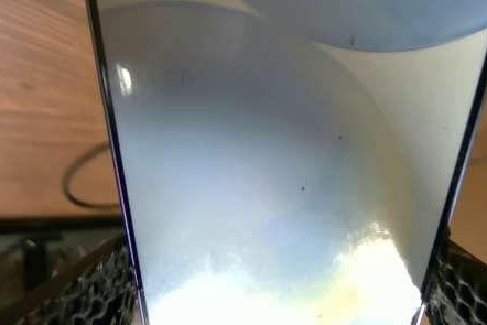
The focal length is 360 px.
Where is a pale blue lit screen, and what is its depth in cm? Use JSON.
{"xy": [299, 127], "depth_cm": 7.0}
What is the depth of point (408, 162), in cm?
7.2
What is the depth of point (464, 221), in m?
0.910
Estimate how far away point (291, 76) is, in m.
0.066
